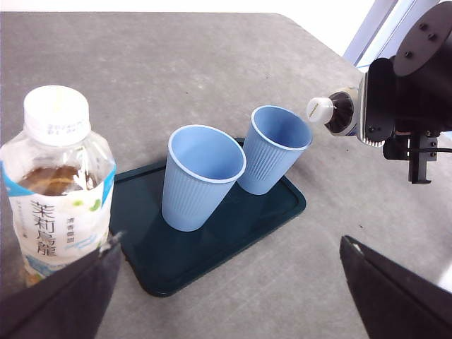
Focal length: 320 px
For the tray at column 168, row 258 to reach the bottle at column 58, row 167, which vertical direction in the image does it need to move?
Up
which direction does the tray at column 168, row 258 need to be dragged to reach the bottle at column 58, row 167, right or left?
Left
To get to the tray at column 168, row 258, which way along the depth axis does the bottle at column 58, row 167 move, closer to the camera or farther from it?
Farther
